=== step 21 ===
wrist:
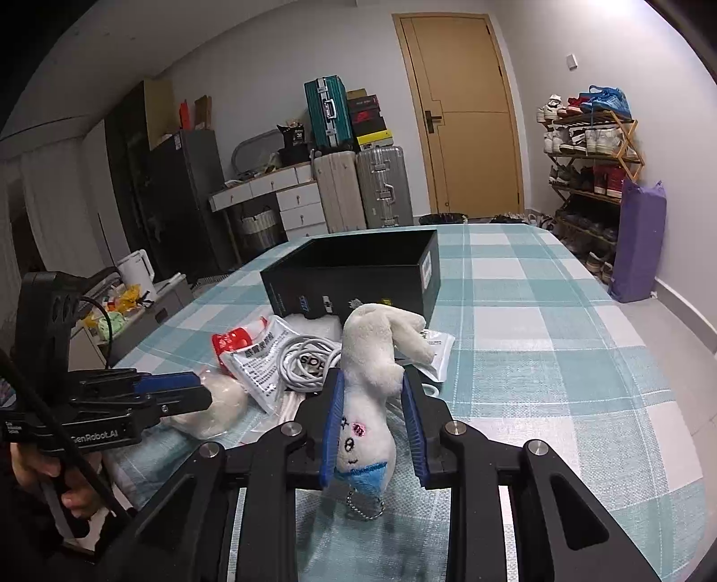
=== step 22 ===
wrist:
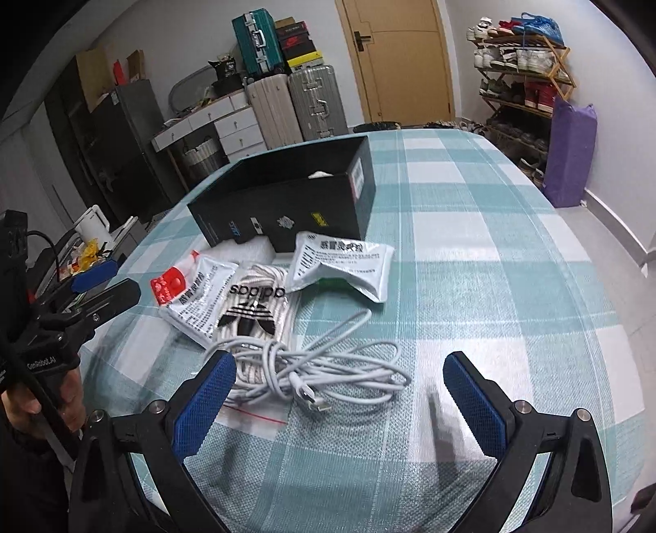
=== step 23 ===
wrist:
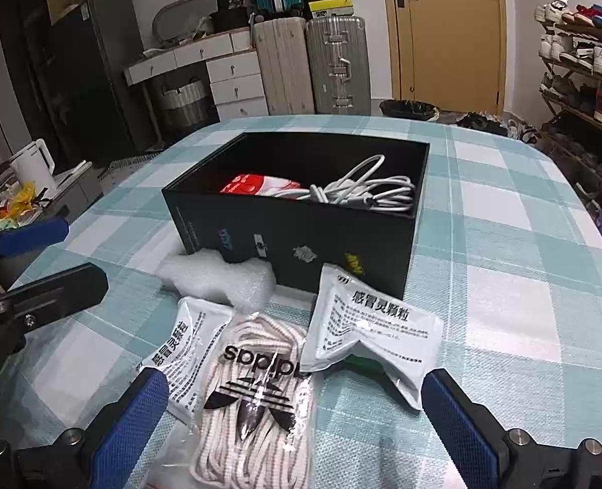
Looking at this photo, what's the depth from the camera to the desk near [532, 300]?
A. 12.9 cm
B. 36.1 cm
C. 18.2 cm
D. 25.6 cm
C. 18.2 cm

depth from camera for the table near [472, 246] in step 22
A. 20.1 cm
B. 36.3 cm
A. 20.1 cm

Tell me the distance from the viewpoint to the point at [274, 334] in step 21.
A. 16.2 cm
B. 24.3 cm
B. 24.3 cm

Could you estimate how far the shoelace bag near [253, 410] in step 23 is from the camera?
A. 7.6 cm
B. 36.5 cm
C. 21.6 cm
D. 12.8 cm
D. 12.8 cm

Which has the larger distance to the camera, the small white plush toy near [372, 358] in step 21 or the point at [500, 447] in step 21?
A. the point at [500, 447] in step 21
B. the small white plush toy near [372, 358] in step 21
B. the small white plush toy near [372, 358] in step 21

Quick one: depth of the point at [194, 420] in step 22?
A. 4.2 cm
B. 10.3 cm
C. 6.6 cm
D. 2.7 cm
C. 6.6 cm

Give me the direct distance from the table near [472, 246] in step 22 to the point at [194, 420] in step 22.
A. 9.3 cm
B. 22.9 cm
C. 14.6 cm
B. 22.9 cm

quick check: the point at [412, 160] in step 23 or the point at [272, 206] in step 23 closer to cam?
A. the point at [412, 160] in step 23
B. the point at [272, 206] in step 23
B. the point at [272, 206] in step 23

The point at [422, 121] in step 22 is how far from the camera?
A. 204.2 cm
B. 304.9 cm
A. 204.2 cm

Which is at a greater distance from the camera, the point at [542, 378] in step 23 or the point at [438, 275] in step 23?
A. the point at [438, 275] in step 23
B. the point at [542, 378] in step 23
A. the point at [438, 275] in step 23

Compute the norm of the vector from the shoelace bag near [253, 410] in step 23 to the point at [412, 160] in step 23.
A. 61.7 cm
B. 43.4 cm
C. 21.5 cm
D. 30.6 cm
C. 21.5 cm

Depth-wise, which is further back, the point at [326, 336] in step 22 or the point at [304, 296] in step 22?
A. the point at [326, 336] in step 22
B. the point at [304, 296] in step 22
B. the point at [304, 296] in step 22

